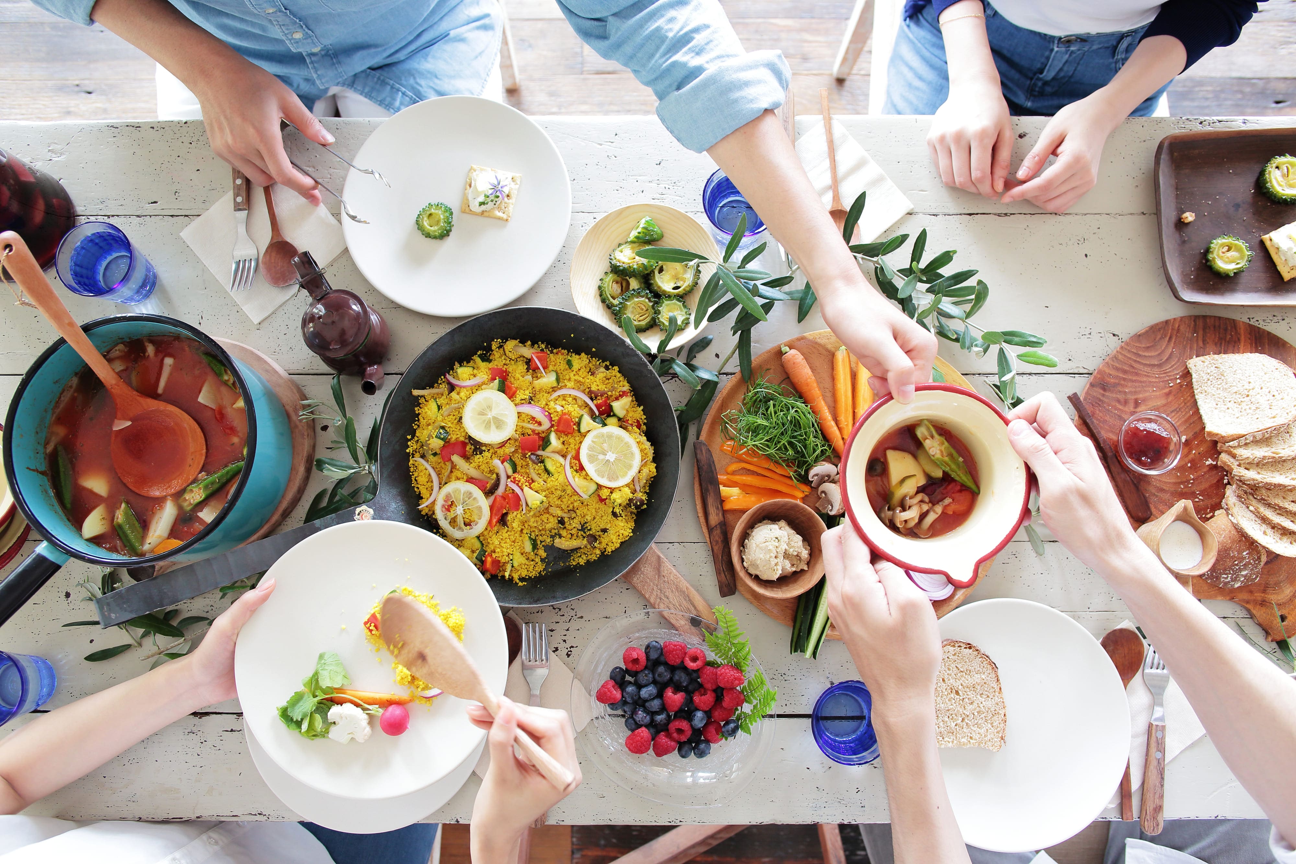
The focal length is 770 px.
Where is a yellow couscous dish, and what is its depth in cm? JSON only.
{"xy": [530, 457], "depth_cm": 81.5}
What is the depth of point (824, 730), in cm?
81.1
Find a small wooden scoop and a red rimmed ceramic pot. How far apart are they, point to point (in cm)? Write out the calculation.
Small wooden scoop: at (451, 670), depth ~ 65.8 cm
Red rimmed ceramic pot: at (992, 480), depth ~ 71.8 cm
Offset across the image ~ 51.1 cm
Depth offset = 71.8 - 65.8 = 6.0 cm
Straight-line distance = sqrt(offset across the image**2 + depth offset**2) = sqrt(51.1**2 + 6.0**2) = 51.5 cm
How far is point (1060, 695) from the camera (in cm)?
80.9
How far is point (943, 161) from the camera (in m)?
0.888
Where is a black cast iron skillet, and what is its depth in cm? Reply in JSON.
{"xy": [406, 498], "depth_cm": 79.5}
